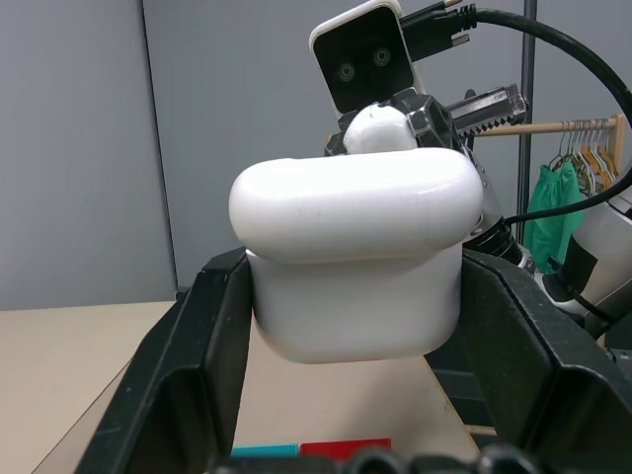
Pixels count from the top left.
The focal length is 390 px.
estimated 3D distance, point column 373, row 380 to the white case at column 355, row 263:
35.8 centimetres
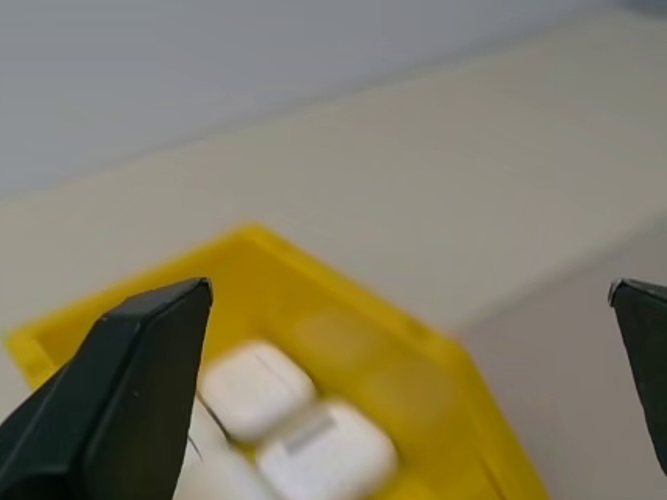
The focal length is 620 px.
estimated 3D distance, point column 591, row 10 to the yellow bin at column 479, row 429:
79.1 centimetres
